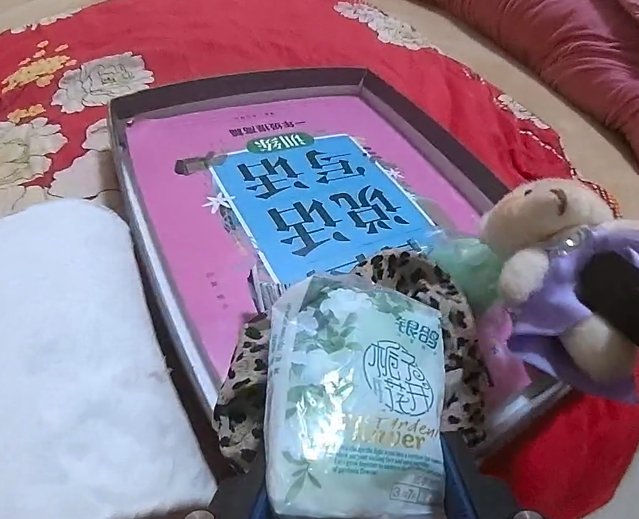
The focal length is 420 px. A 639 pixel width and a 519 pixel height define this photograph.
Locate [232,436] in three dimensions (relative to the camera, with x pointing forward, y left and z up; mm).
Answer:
(112, 27, -51)

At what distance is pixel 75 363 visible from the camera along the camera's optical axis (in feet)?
0.326

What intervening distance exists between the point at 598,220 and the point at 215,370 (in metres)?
0.167

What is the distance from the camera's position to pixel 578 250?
0.117 metres

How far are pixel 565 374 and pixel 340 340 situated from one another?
0.257 ft

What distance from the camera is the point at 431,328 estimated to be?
0.123m

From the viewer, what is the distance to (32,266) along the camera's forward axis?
117 mm

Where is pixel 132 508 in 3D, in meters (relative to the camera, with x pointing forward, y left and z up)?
(0.078, 0.046, -0.056)

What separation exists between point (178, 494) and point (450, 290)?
0.115 meters

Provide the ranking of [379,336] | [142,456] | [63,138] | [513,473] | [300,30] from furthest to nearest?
[300,30]
[63,138]
[513,473]
[379,336]
[142,456]

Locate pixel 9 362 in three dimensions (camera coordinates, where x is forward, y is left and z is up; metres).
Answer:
(0.092, 0.090, -0.024)

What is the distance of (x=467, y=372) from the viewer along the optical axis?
0.127 meters

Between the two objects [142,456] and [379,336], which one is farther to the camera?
[379,336]

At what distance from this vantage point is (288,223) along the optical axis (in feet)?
0.787

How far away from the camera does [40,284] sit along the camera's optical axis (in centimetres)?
11.4

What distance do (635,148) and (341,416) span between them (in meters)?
0.616

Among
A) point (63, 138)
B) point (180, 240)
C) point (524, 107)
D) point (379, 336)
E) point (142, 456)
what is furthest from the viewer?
point (524, 107)

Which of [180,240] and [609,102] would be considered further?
[609,102]

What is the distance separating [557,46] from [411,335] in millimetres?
667

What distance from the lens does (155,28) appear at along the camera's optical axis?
44.4cm

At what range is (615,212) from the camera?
33.1cm

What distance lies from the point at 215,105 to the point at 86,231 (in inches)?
7.96

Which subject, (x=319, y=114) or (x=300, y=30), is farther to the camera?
(x=300, y=30)
